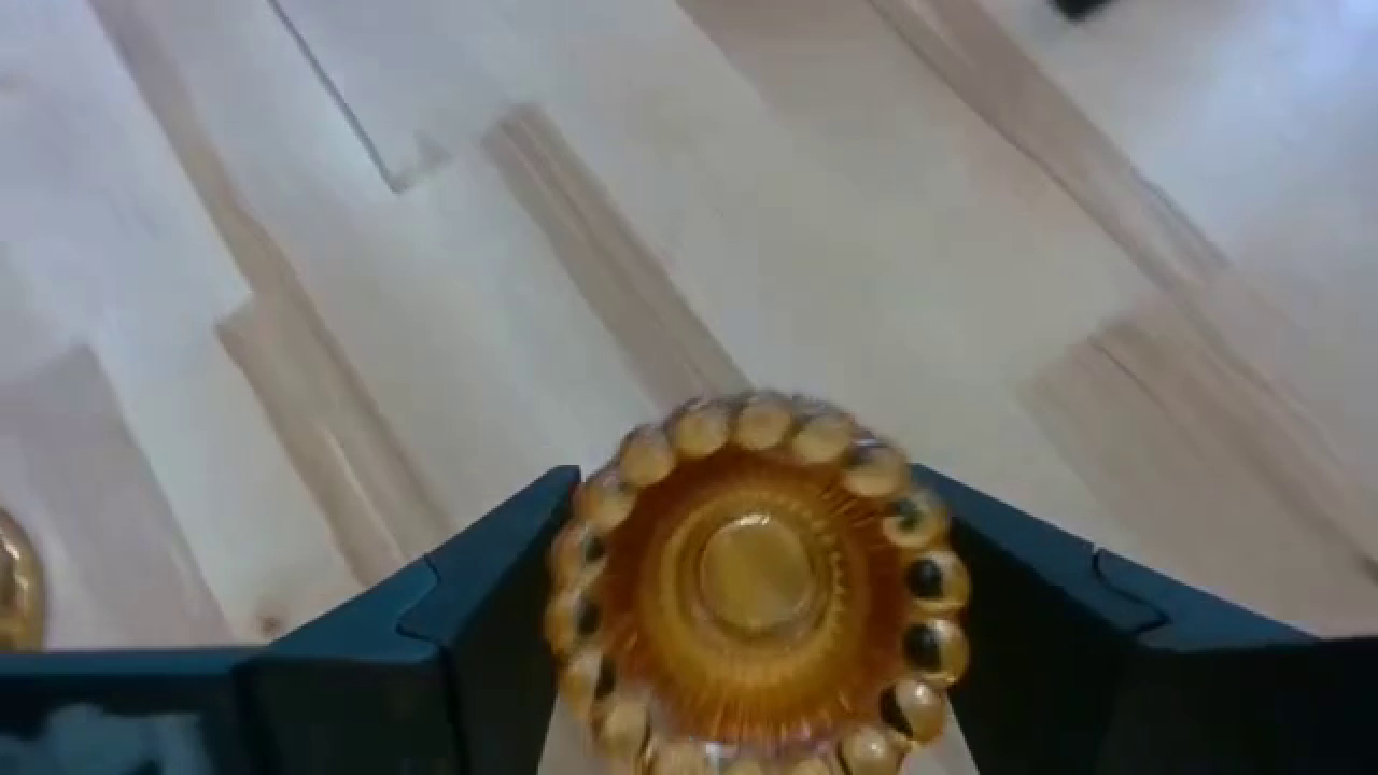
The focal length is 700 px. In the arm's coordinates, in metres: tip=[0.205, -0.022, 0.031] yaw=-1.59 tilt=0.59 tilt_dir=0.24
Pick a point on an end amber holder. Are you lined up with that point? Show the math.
End amber holder: pixel (763, 584)
Where the gripper would land: (752, 501)
Error right in the picture ≈ 0.003 m
Error up in the picture ≈ -0.011 m
Picture right, in the arm's axes = (cos(yaw), sin(yaw)) = (cos(-1.59), sin(-1.59)) = (-0.019, -1.000)
Picture up, in the arm's axes = (-sin(yaw), cos(yaw)) = (1.000, -0.019)
Move = error right × picture right + error up × picture up = 0.003 × (-0.019, -1.000) + (-0.011) × (1.000, -0.019) = (-0.011, -0.003) m
New position = tip + move = (0.205, -0.022) + (-0.011, -0.003) = (0.194, -0.025) m
Length of the move = √((-0.011)² + (-0.003)²) = 0.011 m
Lined up (within 0.02 m)? 0.011 < 0.02, so yes
